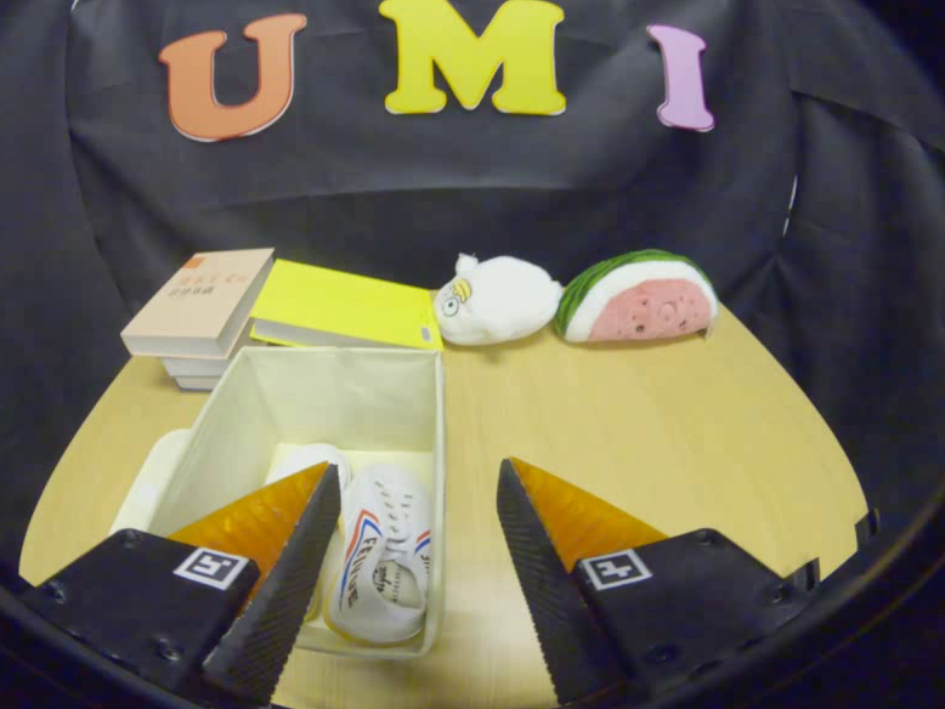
Would the white plush toy go between two walls 11 cm apart? (Y/N)

N.

Compute the depth of the storage box in camera coordinates. Use centimetres. Tell me briefly.

Around 35.7 cm.

Camera distance of the yellow book at (x=323, y=308), in centimetres? Tell me briefly.

Depth: 51.6 cm.

How far does the camera sit from the watermelon-slice plush, in centimetres? Tell me briefly.

It's roughly 52.2 cm from the lens.

